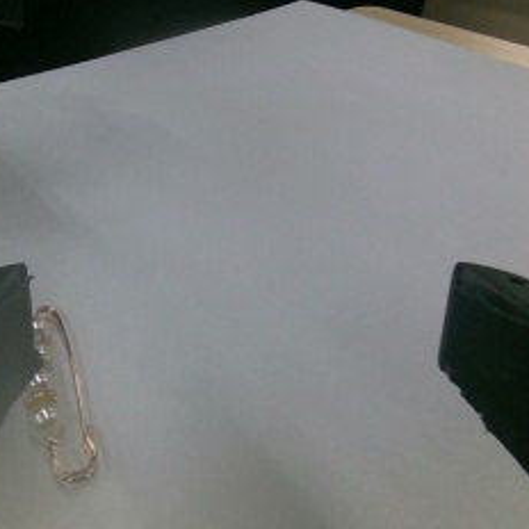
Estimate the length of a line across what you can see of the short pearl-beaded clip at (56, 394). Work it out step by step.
Actual span: about 2.0 cm
Edge pixels: (25, 402), (80, 389)
Span in the image = sqrt((80 - 25)^2 + (402 - 389)^2) = 57 px
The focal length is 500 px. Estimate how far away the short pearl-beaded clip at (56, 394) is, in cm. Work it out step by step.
Depth = focal length * actual span / span in the image = 500 * 2.0 / 57 = 17.5 cm
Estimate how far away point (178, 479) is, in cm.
15.5
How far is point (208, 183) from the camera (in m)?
0.276
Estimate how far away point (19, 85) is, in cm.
39.5
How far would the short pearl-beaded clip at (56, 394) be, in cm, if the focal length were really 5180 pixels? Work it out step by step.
Depth = focal length * actual span / span in the image = 5180 * 2.0 / 57 = 181.8 cm
